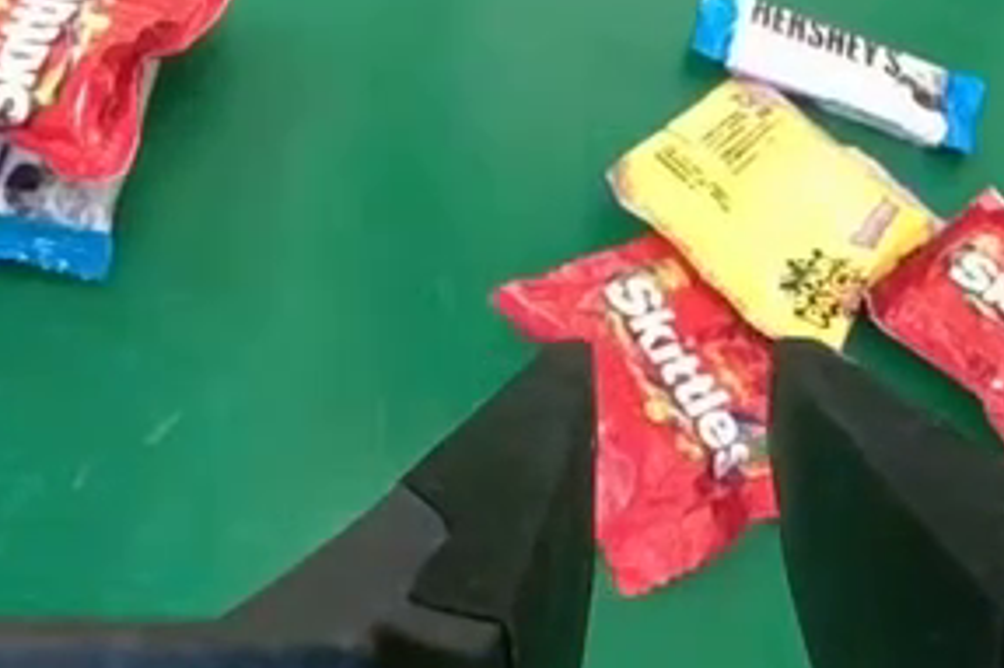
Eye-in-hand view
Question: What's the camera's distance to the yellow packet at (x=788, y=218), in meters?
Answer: Approximately 0.320 meters.

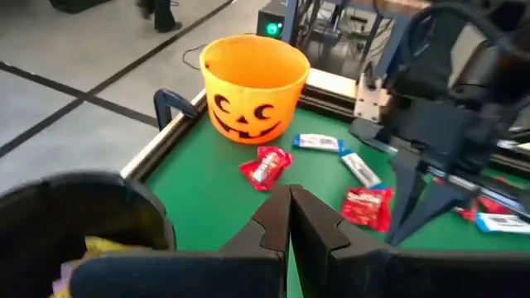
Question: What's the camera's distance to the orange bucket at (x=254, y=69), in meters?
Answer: Approximately 0.518 meters.

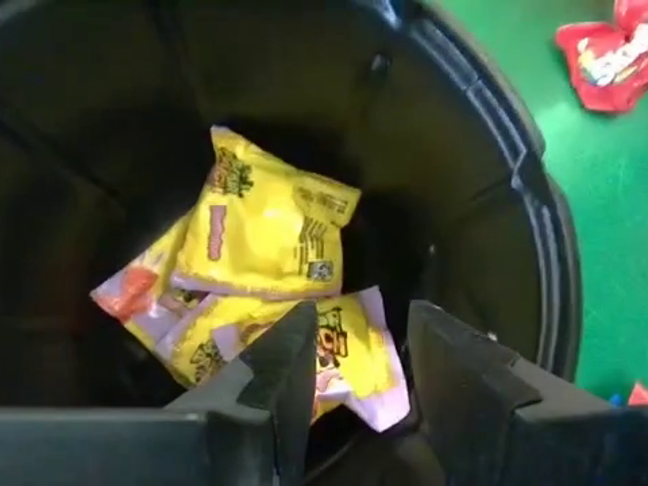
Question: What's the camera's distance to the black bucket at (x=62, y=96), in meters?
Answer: Approximately 0.140 meters.

